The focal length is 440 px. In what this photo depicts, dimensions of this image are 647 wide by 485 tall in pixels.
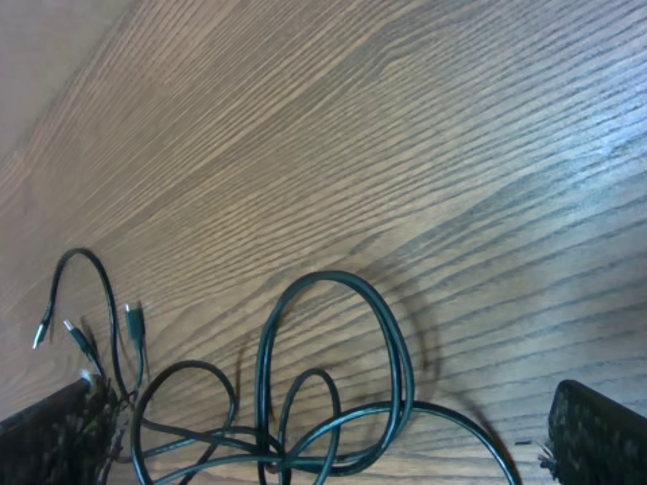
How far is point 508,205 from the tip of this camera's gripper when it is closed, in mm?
141

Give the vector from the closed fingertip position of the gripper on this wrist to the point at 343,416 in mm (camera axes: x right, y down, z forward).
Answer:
(8, 66, 156)

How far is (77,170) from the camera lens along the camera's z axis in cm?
43.9

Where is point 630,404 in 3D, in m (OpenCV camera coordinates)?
(0.127, 0.067, 0.174)

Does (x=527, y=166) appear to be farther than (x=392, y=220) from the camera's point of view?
No

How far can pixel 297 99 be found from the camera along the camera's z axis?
26.7 centimetres

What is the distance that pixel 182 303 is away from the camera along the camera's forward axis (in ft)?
1.150

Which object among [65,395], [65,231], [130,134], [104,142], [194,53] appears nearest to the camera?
[65,395]

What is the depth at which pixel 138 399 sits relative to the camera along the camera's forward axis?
399 millimetres

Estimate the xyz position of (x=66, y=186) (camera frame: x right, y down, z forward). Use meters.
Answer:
(-0.263, -0.058, 0.455)

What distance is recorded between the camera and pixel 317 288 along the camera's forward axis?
26.8 cm

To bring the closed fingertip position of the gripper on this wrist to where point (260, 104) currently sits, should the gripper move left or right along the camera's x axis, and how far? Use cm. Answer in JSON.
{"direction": "left", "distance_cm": 4.4}

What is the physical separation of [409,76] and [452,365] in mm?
150

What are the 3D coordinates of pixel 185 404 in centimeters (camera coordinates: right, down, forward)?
(-11.2, 13.2, 35.9)

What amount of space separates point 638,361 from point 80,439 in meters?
0.195

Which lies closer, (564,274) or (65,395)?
(65,395)

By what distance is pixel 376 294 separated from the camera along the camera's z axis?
237mm

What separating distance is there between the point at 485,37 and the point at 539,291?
120mm

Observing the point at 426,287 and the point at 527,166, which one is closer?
the point at 527,166

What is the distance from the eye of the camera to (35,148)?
496 millimetres

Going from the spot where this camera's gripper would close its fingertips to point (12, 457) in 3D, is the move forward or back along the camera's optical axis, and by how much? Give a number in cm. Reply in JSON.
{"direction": "back", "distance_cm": 2.9}

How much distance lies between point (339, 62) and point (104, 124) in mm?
260

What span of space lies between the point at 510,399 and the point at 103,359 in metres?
0.385

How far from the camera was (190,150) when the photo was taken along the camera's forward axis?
332 mm

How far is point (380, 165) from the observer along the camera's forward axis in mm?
236

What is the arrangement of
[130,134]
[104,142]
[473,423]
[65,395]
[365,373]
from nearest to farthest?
1. [65,395]
2. [473,423]
3. [365,373]
4. [130,134]
5. [104,142]

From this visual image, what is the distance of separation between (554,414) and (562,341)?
0.362 feet
